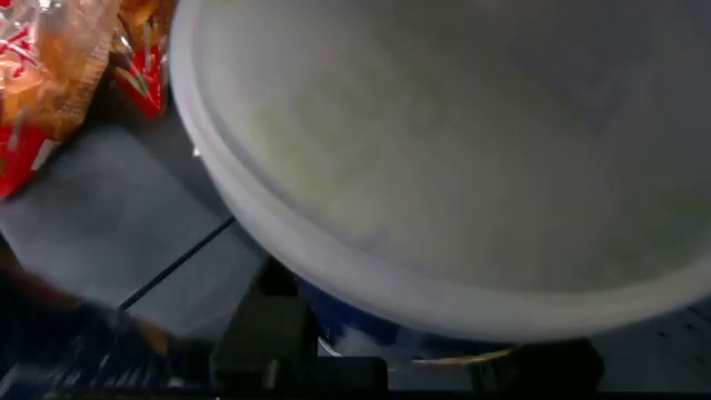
Input: Range to the red snack bags at pixel <67, 56> in centimeters? Tell me briefly.
Output: That's 30.6 centimeters.
Input: How far is it from the red snack bags at pixel <67, 56> over to pixel <661, 336> in centimeters? Tell me briefly.
Output: Best guess: 50.9 centimeters.
Input: what is distance of pixel <214, 315> to the camera
(Unit: centimeters) Tell me briefly.
Output: Depth: 26.9 centimeters.
Input: Compute the depth of pixel <634, 351> in camera coordinates. (Unit: centimeters) Tell me briefly.
Output: 26.1 centimeters, roughly.
Input: How far off is pixel <49, 232> from whoever took this picture in centimeters? Tell me briefly.
Output: Its depth is about 30.5 centimeters.
Input: How far back from the lens is pixel <661, 336> in centimeters? Tell me briefly.
Output: Maybe 26.0 centimeters.
